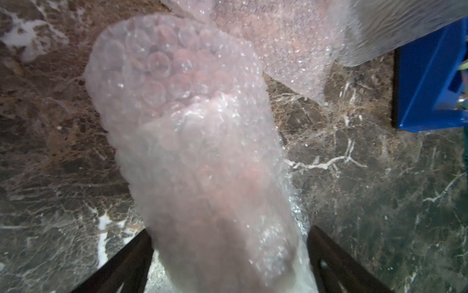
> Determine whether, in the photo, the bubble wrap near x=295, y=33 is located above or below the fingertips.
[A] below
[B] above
B
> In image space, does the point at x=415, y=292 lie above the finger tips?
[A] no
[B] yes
A
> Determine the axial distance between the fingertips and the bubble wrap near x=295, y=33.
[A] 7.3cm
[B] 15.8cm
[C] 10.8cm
B
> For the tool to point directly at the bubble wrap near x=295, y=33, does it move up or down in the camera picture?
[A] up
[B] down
A
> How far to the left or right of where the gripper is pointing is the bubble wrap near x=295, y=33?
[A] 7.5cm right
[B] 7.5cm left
A
